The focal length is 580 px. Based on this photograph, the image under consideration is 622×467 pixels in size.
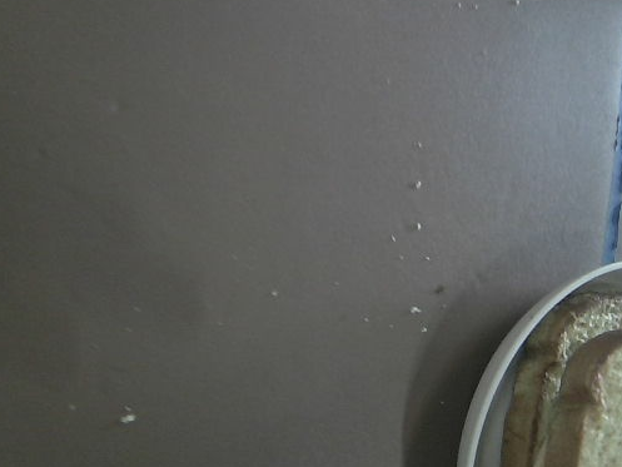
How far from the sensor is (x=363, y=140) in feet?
0.816

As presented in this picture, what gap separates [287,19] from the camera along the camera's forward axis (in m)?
0.231

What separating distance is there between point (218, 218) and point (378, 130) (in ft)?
0.263

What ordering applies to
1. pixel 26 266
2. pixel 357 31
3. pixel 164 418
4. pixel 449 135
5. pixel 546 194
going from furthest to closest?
pixel 546 194 > pixel 449 135 > pixel 357 31 > pixel 164 418 > pixel 26 266

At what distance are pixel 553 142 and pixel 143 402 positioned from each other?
0.228 meters

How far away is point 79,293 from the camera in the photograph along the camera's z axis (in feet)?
0.681

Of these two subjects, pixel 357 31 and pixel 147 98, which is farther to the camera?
pixel 357 31

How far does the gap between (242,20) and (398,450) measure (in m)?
0.197

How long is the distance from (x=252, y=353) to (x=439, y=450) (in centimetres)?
10.8

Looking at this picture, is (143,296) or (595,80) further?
(595,80)

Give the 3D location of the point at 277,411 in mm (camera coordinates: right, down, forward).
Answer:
(-14, 73, 241)

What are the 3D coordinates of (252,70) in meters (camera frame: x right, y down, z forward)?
(-0.023, -0.064, 0.227)

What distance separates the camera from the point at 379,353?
0.850 feet

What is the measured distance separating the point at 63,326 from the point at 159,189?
0.190 ft

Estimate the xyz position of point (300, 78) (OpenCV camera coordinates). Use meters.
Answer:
(-0.004, -0.063, 0.235)

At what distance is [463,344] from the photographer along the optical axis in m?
0.278

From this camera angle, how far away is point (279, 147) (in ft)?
0.767

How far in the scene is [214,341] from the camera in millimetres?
228

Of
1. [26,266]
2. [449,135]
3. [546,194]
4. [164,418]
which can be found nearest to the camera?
[26,266]

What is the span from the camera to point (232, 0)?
0.222 metres

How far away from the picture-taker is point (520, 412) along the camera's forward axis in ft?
0.889

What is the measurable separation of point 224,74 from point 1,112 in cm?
7.7

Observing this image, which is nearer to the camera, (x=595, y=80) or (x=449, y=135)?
(x=449, y=135)
